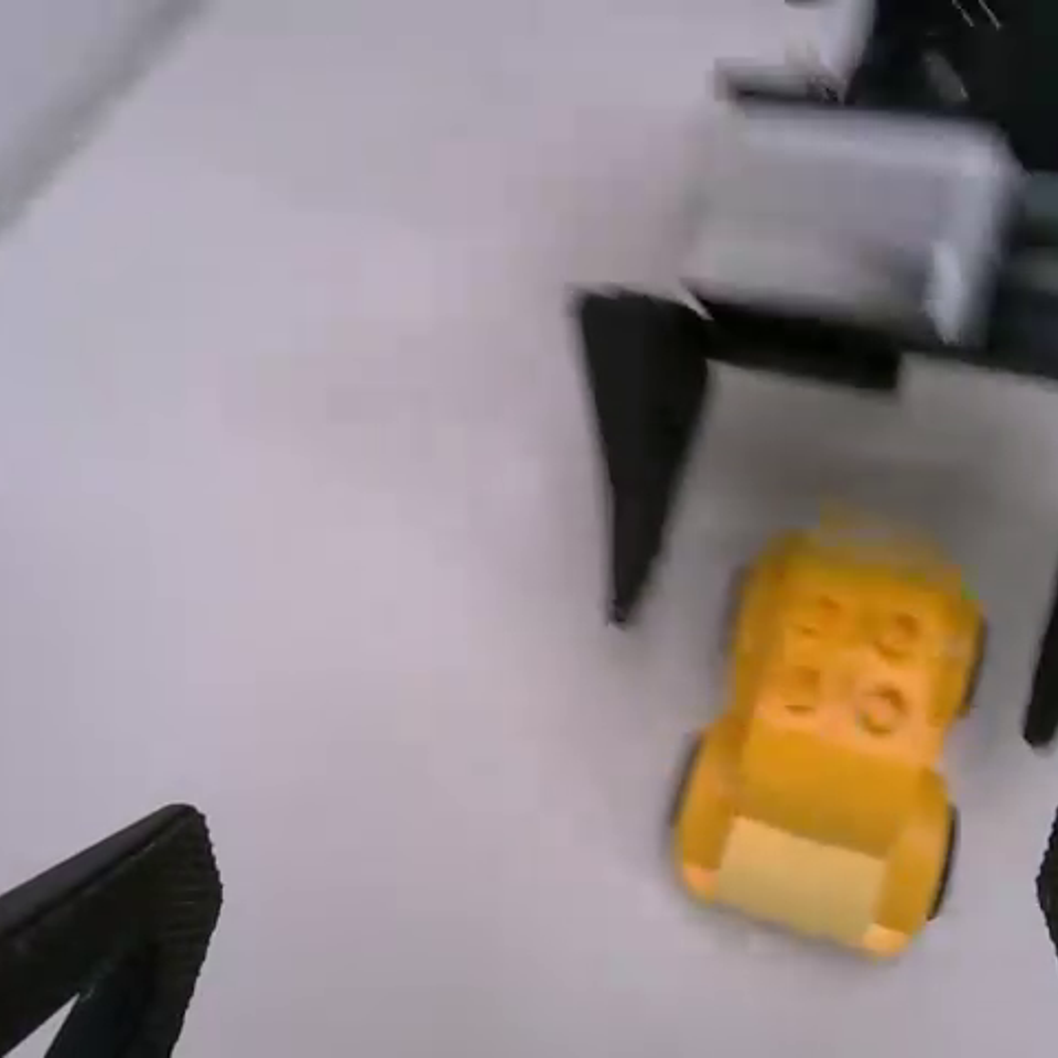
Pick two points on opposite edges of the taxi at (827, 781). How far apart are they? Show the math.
Physical size ≈ 8.3 cm
Endpoints: (787, 926), (894, 546)
Size in pixels = √((894 − 787)² + (926 − 546)²) = 395 px
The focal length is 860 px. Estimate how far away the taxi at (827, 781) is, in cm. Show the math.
Distance = focal length × physical size / size in pixels = 860 × 8.3 / 395 = 18.1 cm
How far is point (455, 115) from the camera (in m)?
0.34
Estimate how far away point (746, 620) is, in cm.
19.4
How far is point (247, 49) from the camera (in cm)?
37.1
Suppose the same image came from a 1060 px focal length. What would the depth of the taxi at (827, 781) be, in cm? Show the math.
Distance = focal length × physical size / size in pixels = 1060 × 8.3 / 395 = 22.3 cm
